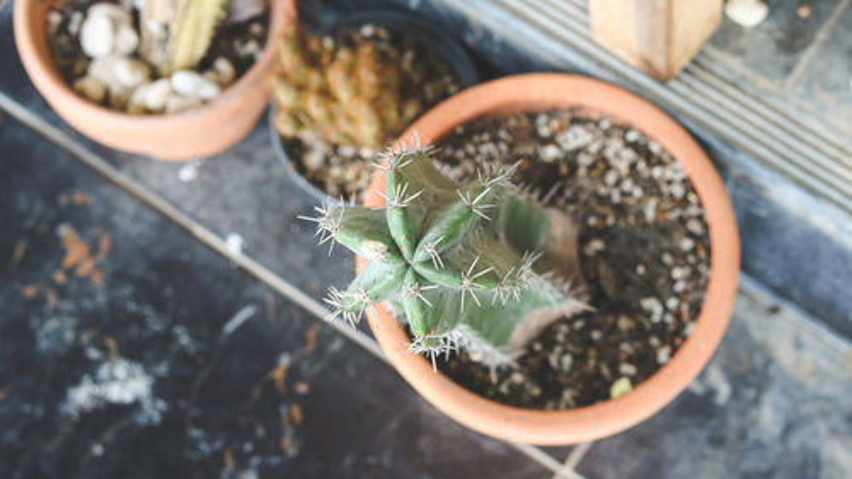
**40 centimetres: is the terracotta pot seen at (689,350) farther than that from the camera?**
Yes.

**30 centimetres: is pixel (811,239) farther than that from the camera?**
Yes.

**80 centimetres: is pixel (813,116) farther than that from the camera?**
No.

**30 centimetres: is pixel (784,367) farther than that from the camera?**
Yes.

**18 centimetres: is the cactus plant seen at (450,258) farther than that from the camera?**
Yes.

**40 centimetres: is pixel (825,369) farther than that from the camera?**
Yes.

